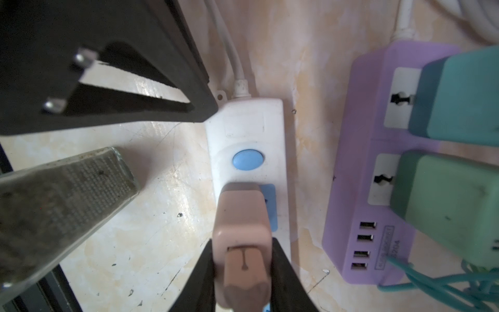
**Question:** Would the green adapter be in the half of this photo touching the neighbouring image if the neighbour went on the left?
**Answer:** no

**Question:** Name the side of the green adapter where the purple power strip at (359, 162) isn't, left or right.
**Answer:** right

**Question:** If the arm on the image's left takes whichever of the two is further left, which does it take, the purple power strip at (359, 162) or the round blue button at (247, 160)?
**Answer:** the round blue button

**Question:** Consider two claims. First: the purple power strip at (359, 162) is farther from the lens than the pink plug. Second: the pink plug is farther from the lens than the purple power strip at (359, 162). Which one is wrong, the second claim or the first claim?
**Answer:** the second claim

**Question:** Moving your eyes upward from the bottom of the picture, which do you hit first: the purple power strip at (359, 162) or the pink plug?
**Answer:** the pink plug

